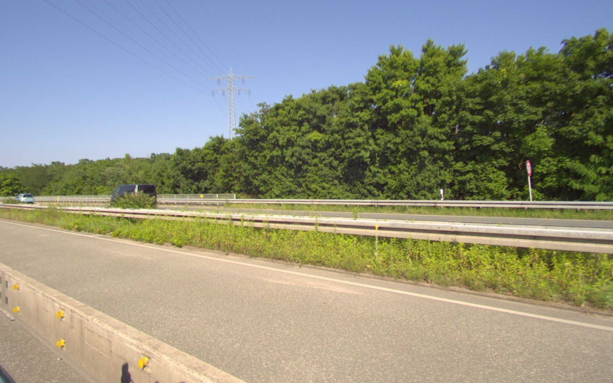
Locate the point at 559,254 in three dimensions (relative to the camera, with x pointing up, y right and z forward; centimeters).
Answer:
(-97, 398, 605)

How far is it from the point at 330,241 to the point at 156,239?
19.4 feet

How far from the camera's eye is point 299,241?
8.17 m

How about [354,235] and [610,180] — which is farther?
[610,180]

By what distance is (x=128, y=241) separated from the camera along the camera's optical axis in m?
11.5

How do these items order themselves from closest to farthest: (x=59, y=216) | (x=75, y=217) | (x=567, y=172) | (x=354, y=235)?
(x=354, y=235)
(x=75, y=217)
(x=59, y=216)
(x=567, y=172)

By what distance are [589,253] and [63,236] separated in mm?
15369

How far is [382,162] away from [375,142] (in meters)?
1.55

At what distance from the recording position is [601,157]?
1828cm

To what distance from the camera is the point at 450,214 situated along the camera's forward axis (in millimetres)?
20057

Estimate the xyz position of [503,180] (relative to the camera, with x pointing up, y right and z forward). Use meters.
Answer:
(0.63, 11.56, 22.27)

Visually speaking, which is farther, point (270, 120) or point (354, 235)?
point (270, 120)

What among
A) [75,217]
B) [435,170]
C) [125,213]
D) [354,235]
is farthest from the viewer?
[435,170]

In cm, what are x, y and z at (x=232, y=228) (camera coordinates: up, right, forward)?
(-91, -190, 927)

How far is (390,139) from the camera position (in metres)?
24.2

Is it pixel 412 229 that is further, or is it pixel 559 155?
pixel 559 155

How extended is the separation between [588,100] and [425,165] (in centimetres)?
856

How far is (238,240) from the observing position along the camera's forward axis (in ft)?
30.2

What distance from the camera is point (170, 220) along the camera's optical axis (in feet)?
37.7

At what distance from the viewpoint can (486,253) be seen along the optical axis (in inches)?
252

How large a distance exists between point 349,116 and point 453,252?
20.3 metres

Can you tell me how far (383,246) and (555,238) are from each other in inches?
109

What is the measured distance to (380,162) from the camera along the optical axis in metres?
25.8
